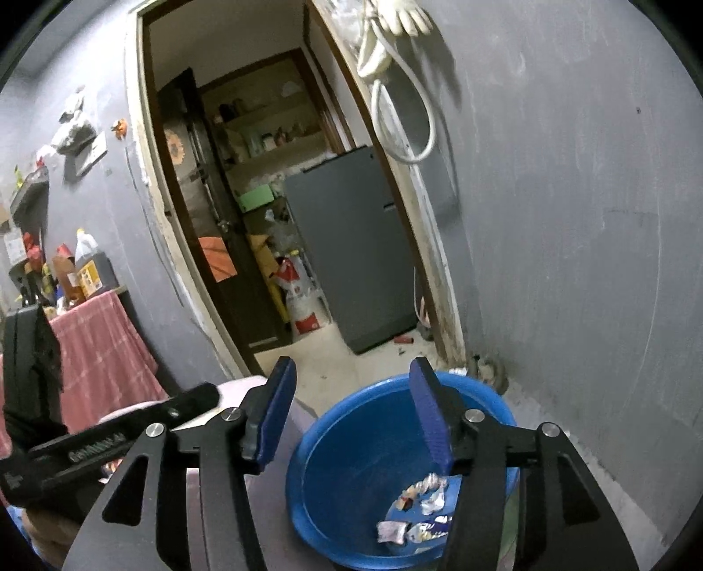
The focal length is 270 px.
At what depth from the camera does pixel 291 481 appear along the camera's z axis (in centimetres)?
26.0

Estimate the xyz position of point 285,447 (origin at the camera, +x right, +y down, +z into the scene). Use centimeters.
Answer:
(-7.8, 19.2, 28.9)

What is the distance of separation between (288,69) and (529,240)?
213.9 centimetres

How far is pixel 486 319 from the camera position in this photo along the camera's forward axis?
0.817m

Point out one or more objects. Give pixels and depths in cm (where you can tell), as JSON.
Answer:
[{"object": "red cloth", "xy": [96, 351]}, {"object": "doorway", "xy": [273, 219], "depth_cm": 163.1}, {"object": "bucket", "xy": [351, 457], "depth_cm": 35.9}, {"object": "grey fridge", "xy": [351, 250], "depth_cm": 111.2}]

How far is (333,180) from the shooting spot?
3.378 feet

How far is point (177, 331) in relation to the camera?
72.2 centimetres

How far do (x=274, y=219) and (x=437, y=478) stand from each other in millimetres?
1613

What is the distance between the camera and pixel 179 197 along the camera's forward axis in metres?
0.718

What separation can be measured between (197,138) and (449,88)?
147.7 cm

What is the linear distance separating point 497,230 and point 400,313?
697 mm

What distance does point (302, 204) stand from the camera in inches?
40.45

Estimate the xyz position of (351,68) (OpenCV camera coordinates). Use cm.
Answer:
(0.8, -69.6, 62.5)

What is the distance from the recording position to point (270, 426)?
7.6 centimetres

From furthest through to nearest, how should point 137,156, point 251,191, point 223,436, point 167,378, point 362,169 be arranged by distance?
point 251,191
point 362,169
point 167,378
point 137,156
point 223,436

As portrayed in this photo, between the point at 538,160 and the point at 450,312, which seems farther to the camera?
the point at 450,312

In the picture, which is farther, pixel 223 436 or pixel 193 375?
pixel 193 375

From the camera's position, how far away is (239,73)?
1470mm
